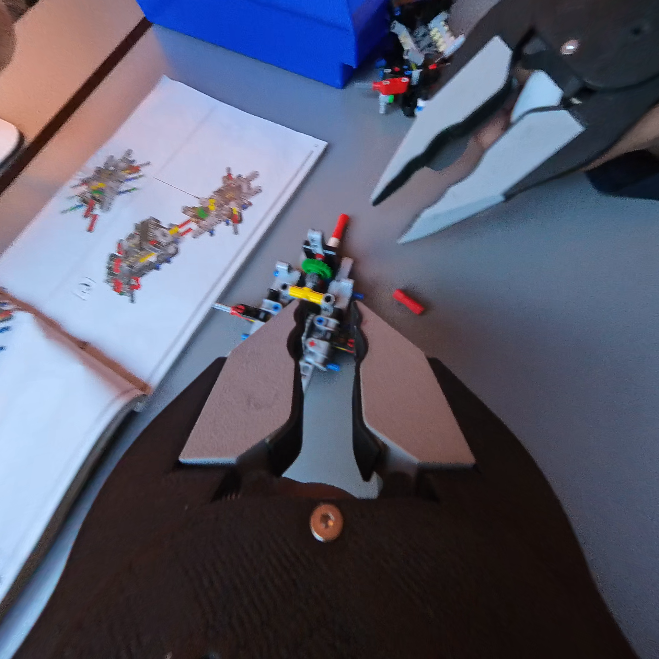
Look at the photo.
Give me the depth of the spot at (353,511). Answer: Approx. 5.1 cm
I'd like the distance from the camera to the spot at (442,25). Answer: Approx. 24.1 cm
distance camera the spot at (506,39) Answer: Approx. 14.5 cm
